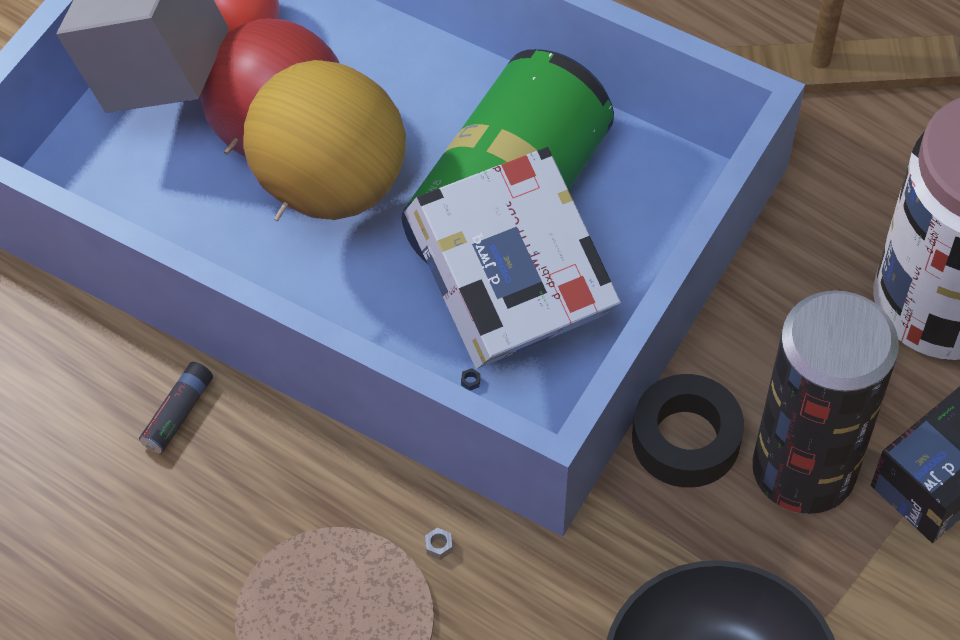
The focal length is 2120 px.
Query: How far does the nut near (x=470, y=374) lie from the point of view of this shot, in cm? Leave out the unit.
Result: 110.2
Query: What distance is the point at (x=438, y=386) from the camera at, in cm? Leave out the unit.
Result: 101.8
Query: Depth to the point at (x=422, y=617), please. I need it in cm. Leave out the unit.
Result: 103.3
Query: what is distance between the point at (x=670, y=414) and the box near (x=511, y=257)
I need it in cm. Leave out the unit.
Result: 12.4
Query: What's the depth of the box near (x=511, y=257) in this frame, in cm? Leave out the unit.
Result: 104.8
Query: camera to the battery near (x=176, y=407) distance pls
I need it in cm. Leave out the unit.
Result: 108.3
